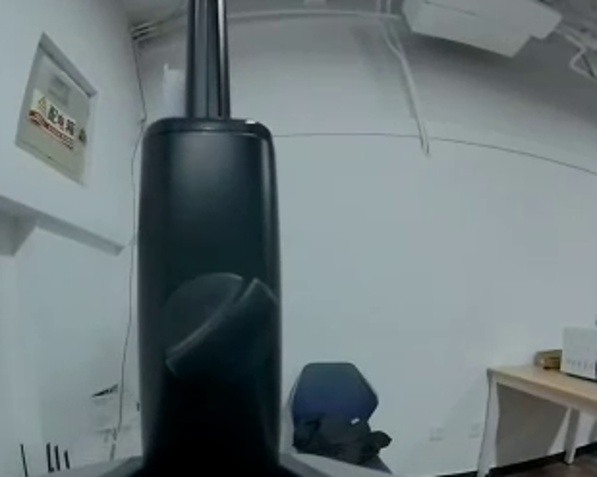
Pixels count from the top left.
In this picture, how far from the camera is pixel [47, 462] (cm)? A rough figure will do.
60 cm, roughly.
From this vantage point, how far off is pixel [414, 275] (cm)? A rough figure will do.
Looks like 173 cm.
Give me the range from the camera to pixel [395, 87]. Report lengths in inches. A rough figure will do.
It's roughly 79 in from the lens.
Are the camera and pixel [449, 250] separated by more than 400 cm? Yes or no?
no
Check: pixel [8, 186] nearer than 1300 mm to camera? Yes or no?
yes
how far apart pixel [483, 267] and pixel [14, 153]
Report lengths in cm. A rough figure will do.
Around 239 cm, point to point.
